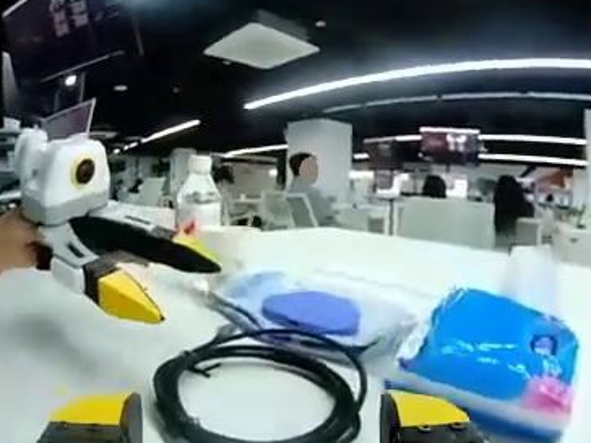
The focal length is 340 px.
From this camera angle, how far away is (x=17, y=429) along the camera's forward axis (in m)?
0.120

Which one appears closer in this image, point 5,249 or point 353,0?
point 5,249

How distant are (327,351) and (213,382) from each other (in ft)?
0.317

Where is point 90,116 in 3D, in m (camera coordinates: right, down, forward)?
(-0.547, -0.300, 0.787)

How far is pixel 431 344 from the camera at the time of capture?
0.200 meters

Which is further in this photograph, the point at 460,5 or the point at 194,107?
the point at 194,107

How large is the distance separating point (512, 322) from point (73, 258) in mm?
303

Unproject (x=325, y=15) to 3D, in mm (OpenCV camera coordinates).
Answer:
(390, -2261, 3298)

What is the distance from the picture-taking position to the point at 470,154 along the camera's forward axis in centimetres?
379.7

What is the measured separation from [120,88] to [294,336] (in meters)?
5.732

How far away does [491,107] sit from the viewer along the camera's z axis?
463.7cm

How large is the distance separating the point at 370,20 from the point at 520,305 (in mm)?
3973

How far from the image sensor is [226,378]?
0.737 ft

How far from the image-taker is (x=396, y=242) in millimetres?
1020

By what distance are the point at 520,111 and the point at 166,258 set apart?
591.0 centimetres

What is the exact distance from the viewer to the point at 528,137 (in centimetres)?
450.2

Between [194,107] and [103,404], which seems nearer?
[103,404]

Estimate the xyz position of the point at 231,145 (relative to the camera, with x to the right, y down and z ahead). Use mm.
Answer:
(-1007, -1236, 5392)

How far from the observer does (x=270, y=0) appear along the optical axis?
9.994ft

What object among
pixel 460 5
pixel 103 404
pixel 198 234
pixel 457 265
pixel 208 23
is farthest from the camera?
pixel 208 23

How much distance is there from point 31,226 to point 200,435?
22.9 centimetres

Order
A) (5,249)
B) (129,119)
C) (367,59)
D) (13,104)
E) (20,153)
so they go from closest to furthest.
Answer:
(20,153) → (5,249) → (13,104) → (367,59) → (129,119)

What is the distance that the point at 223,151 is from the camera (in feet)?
17.713
